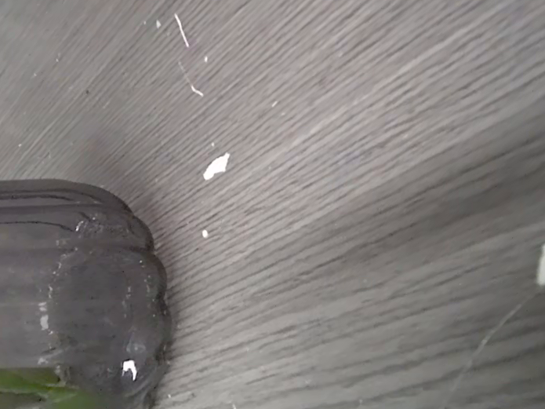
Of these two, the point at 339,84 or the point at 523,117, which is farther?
the point at 339,84

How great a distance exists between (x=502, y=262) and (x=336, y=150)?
0.165ft

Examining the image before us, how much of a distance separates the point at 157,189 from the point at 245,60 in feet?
0.192

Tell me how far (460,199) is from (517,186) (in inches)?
0.47

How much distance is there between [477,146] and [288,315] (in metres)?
0.067

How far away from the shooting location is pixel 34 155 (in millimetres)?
264

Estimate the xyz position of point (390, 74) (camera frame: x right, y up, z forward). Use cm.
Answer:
(3.0, 3.2, 14.5)

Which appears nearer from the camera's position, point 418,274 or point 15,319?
point 418,274

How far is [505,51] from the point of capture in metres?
0.128

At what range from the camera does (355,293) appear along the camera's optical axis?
14.6 centimetres

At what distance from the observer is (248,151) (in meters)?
0.173

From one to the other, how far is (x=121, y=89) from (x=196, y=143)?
54mm

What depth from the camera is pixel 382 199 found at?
0.143 meters

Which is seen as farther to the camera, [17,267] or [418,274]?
[17,267]

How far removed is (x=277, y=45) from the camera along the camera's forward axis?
16.8cm

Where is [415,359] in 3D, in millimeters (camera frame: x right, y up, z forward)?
(34, -36, 136)

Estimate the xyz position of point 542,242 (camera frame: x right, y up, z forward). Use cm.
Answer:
(5.6, -0.8, 12.1)

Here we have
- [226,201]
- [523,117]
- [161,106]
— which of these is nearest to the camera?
[523,117]

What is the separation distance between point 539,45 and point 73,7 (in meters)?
0.208

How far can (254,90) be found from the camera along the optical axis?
0.173m

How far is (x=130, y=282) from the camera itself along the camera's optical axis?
0.181 metres

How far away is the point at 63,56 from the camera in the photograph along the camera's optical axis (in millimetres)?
250

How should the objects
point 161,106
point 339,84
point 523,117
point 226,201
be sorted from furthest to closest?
point 161,106, point 226,201, point 339,84, point 523,117
